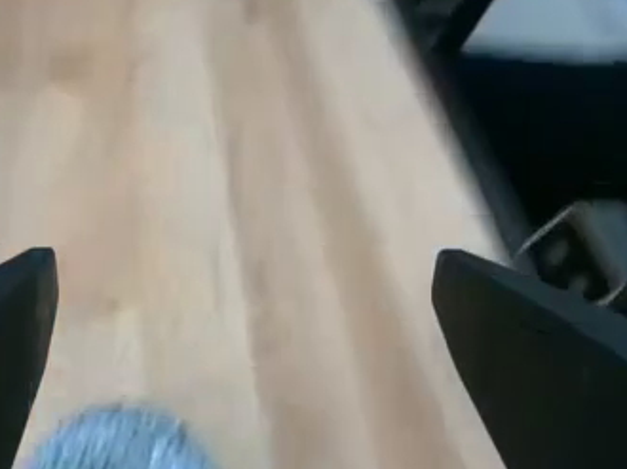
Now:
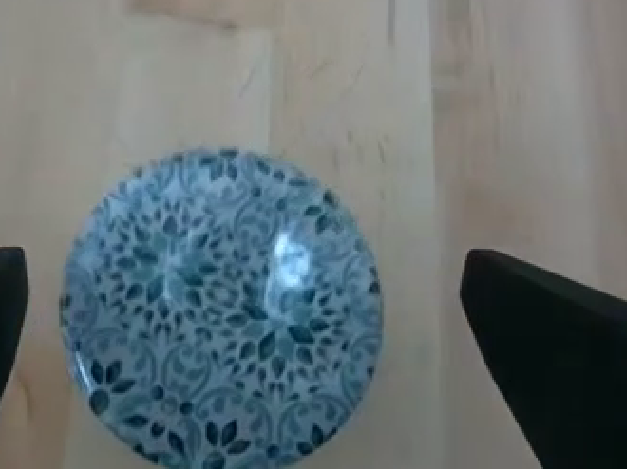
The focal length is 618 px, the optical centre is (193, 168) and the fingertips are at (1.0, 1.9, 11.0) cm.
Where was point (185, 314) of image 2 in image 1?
out of view
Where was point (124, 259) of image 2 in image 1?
out of view
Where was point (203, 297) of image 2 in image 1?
out of view
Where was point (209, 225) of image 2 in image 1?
[110, 459]
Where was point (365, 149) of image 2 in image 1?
[210, 387]
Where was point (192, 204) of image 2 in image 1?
[95, 447]
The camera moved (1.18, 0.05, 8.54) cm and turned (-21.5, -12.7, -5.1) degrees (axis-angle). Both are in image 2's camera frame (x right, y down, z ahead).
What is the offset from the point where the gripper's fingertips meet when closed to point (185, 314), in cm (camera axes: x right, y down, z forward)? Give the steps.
Same point in image 1: out of view, so can't triangulate
Depth: about 12.1 cm
Right of the camera = (x - centre x) * depth / focal length = (185 - 193) * 12.1 / 618 = -0.2 cm
Down from the camera = (y - centre y) * depth / focal length = (314 - 168) * 12.1 / 618 = 2.9 cm
From the fingertips = (right, down, depth) - fingertips = (-0.2, 2.9, 12.1) - (1.0, 1.9, 11.0) = (-1.2, 1.0, 1.1) cm
Between the fingers? maybe
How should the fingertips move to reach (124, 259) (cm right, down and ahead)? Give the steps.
Same point in image 1: out of view, so can't triangulate
Depth: about 12.4 cm
Right of the camera = (x - centre x) * depth / focal length = (124 - 193) * 12.4 / 618 = -1.4 cm
Down from the camera = (y - centre y) * depth / focal length = (259 - 168) * 12.4 / 618 = 1.8 cm
From the fingertips = (right, down, depth) - fingertips = (-1.4, 1.8, 12.4) - (1.0, 1.9, 11.0) = (-2.4, -0.1, 1.4) cm
Between the fingers? maybe
